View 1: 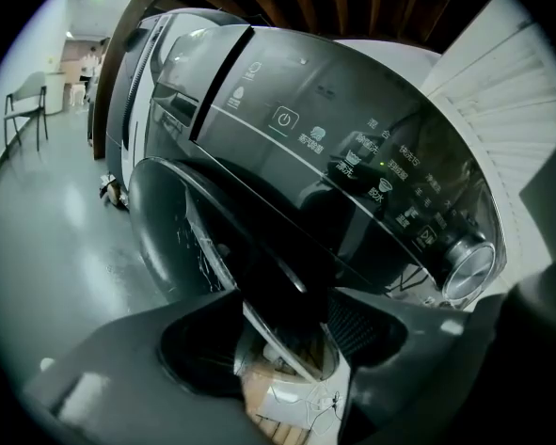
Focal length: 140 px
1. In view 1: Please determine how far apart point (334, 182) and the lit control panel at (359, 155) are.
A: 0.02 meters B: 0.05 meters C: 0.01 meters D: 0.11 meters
A: 0.02 meters
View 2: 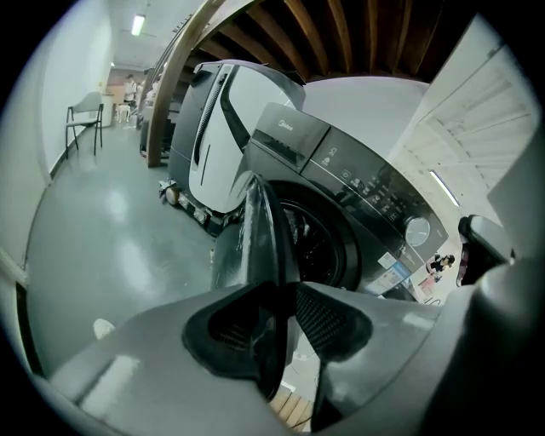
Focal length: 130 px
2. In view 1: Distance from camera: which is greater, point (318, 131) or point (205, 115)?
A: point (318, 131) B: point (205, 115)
B: point (205, 115)
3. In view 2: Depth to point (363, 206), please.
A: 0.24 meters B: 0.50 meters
A: 0.24 meters
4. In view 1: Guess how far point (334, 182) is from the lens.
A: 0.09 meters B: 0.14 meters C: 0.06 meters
A: 0.09 meters
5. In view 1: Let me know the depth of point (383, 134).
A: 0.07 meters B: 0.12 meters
A: 0.07 meters
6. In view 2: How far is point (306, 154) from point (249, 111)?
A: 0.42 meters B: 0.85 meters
A: 0.42 meters
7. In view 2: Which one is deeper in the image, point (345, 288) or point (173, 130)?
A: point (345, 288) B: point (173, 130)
B: point (173, 130)
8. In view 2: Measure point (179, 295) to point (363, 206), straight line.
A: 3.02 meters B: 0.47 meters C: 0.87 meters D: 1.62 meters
C: 0.87 meters
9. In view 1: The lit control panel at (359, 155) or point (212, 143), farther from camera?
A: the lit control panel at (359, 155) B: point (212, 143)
B: point (212, 143)
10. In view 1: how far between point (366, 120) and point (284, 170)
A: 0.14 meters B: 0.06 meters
B: 0.06 meters
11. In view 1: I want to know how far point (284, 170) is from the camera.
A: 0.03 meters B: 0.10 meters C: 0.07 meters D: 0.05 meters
B: 0.10 meters
